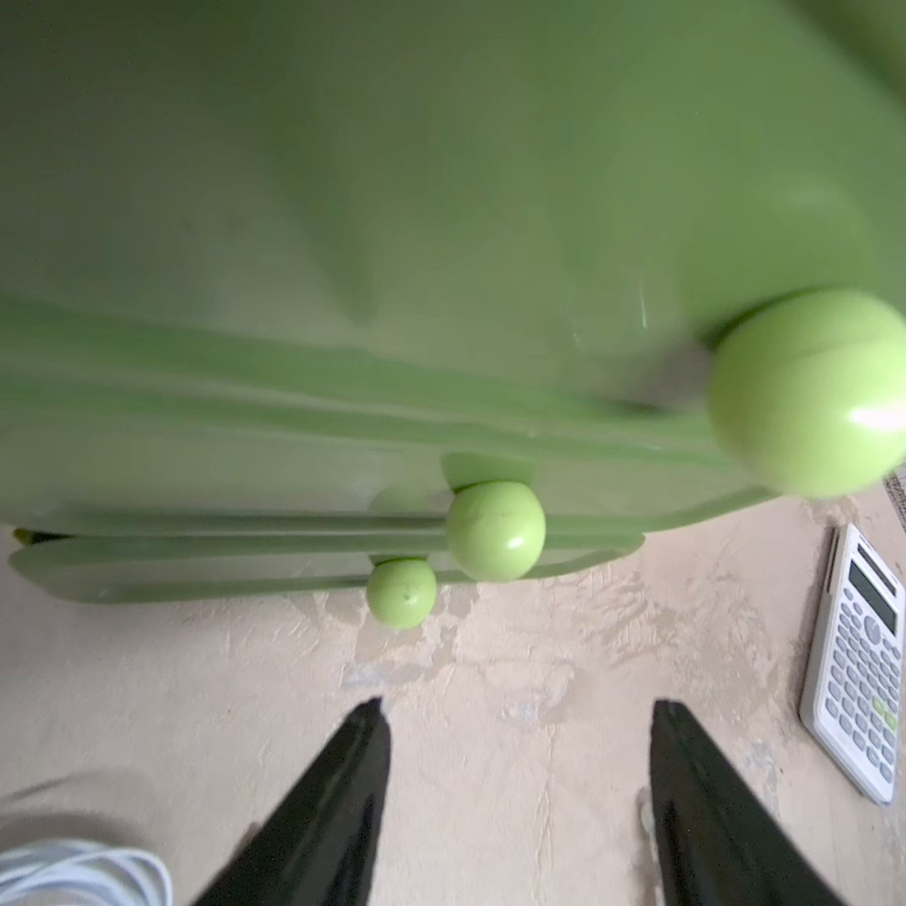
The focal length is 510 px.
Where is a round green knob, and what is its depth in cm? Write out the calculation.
Location: (510, 526)
Edge pixels: (446, 531), (545, 531)
Apparent span = 545 - 446 = 99 px
Physical span: about 2.3 cm
Depth = focal length * physical span / apparent span = 510 * 2.3 / 99 = 11.8 cm
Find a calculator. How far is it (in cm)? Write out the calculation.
Location: (852, 677)
Edge pixels: (845, 772), (864, 537)
Apparent span = sqrt((864 - 845)^2 + (772 - 537)^2) = 236 px
Physical span: about 17.0 cm
Depth = focal length * physical span / apparent span = 510 * 17.0 / 236 = 36.7 cm
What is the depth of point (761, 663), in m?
0.314
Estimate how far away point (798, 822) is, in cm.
28.3
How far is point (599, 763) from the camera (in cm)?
23.3
